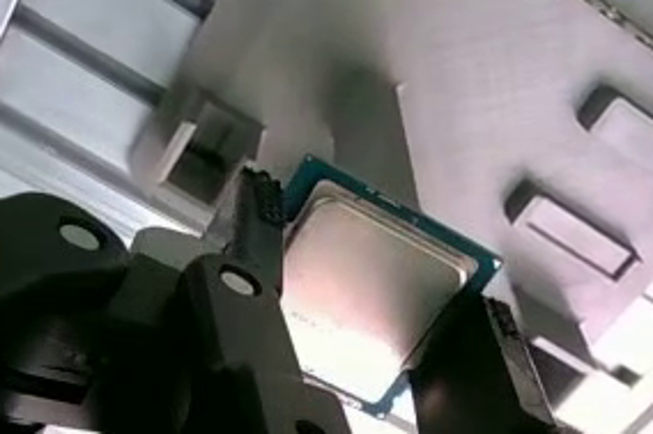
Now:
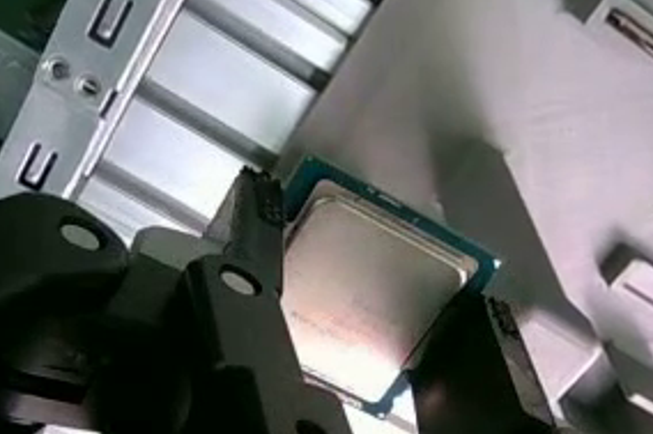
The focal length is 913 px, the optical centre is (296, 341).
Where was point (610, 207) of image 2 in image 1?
[512, 142]
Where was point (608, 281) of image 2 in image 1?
[511, 220]
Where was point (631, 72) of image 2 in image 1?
out of view
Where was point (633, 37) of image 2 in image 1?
out of view
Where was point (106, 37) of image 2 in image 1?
out of view
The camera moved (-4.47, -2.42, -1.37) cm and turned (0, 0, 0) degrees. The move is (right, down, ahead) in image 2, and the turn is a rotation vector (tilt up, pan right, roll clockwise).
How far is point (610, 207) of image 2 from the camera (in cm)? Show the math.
In image 1: (512, 142)
Lens distortion: small
With the camera's turn undone = (512, 142) rotated by (0, 0, 0) degrees = (512, 142)
Disparity in x = 512 − 610 = -98 px
Pixels from centre = 512 − 296 = 216 px
Depth = (focal length × move right − pixels from centre × move ahead) ÷ disparity = (913 × (-4.47) − 216 × (-1.37)) ÷ (-98) = (-4081.11 − (-295.92)) ÷ (-98) = -3785.19 ÷ (-98) = 38.6 cm
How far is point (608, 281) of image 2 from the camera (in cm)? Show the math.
In image 1: (511, 220)
Lens distortion: small
With the camera's turn undone = (511, 220) rotated by (0, 0, 0) degrees = (511, 220)
Disparity in x = 511 − 608 = -97 px
Pixels from centre = 511 − 296 = 215 px
Depth = (focal length × move right − pixels from centre × move ahead) ÷ disparity = (913 × (-4.47) − 215 × (-1.37)) ÷ (-97) = (-4081.11 − (-294.55)) ÷ (-97) = -3786.56 ÷ (-97) = 39.0 cm
